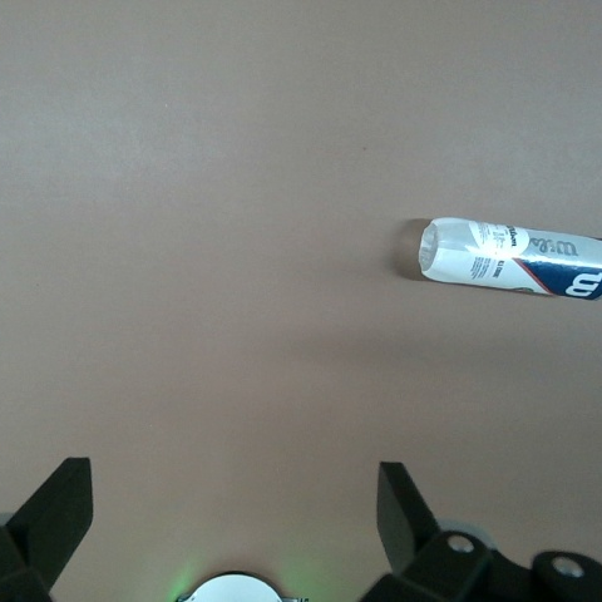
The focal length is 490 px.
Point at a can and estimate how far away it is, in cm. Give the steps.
Position in the image: (464, 251)
Opposite edges: (517, 289), (525, 228)
Apparent span = √((525 - 517)² + (289 - 228)²) = 62 px
Actual span ≈ 7.1 cm
Depth = focal length · actual span / apparent span = 490 · 7.1 / 62 = 56.1 cm
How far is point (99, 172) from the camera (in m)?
0.585
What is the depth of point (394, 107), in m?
0.576
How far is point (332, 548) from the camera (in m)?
0.702
